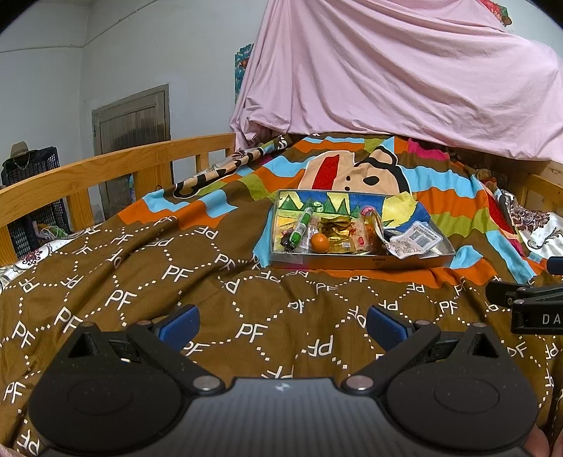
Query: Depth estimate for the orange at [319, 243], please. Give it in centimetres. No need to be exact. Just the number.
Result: 40
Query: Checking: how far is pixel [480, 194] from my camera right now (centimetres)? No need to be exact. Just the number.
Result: 56
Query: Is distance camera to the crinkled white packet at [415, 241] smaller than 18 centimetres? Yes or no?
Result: no
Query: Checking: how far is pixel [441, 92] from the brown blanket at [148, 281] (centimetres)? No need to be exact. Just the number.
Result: 93
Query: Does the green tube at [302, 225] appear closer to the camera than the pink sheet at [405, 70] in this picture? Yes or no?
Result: yes
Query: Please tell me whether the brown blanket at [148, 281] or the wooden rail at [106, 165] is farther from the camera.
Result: wooden rail
